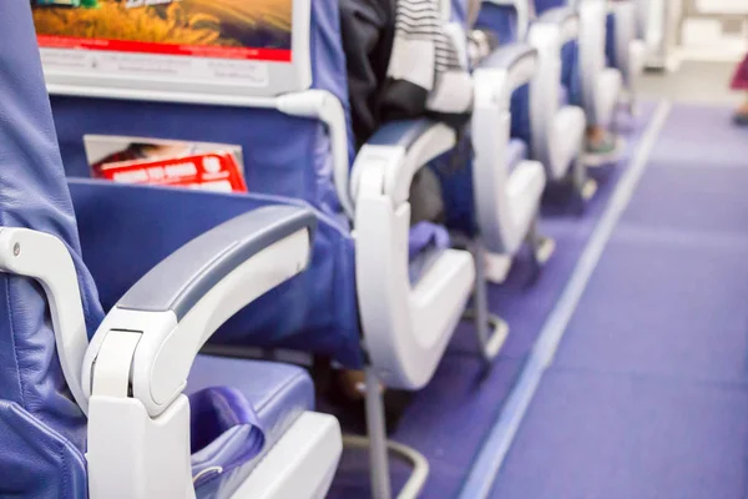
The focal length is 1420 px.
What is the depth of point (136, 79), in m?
2.064
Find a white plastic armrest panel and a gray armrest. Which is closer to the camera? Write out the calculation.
White plastic armrest panel: at (385, 260), depth ≈ 209.5 cm
Gray armrest: at (212, 258), depth ≈ 167.6 cm
Depths: 167.6 < 209.5
Closer to the camera: gray armrest
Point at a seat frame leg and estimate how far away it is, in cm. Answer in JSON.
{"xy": [480, 310], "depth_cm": 292.4}
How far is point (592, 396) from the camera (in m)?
2.825
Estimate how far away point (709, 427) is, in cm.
267.9
